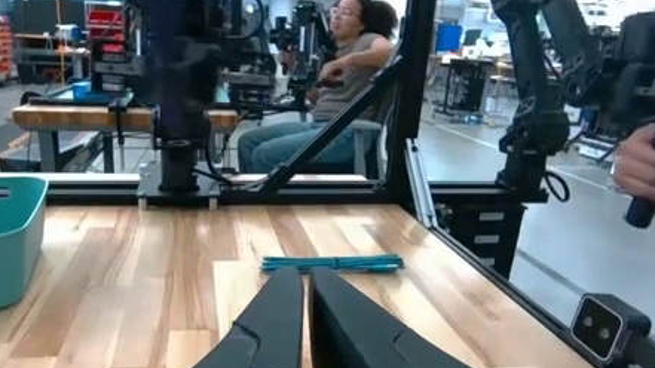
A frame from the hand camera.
please estimate depth for the table seen at column 150, row 278
Answer in metres. Answer in a sentence. I'd say 0.495 m.
How much distance lies between the spot at pixel column 593, row 199 and the table seen at column 150, row 278, point to point (metres)? Tell me briefly. approx 4.042 m
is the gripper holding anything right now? it doesn't look like it's holding anything, its fingers look closed with nothing between them.
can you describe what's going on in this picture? a dark two-fingered gripper reaches over a wooden tabletop toward a bundle of thin teal strips, with part of a teal bin off to the left. black robot arms and a metal frame stand around the table. behind them, someone with curly hair and glasses sits in a chair in a big workshop-like space.
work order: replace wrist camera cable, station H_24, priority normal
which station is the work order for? station H_24
What's the depth to the spot at pixel column 548, row 345 (metres)? Tell me briefly. 0.453 m.
